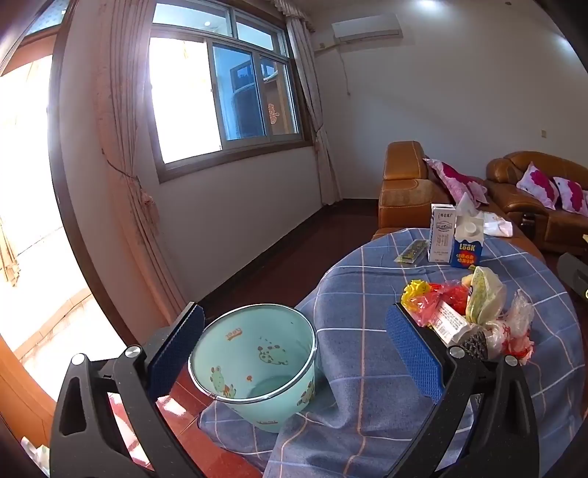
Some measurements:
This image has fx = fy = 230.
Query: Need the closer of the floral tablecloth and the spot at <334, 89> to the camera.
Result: can't see any floral tablecloth
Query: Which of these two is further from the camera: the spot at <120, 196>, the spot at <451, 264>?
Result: spot at <120, 196>
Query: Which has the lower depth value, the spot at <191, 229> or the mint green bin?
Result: mint green bin
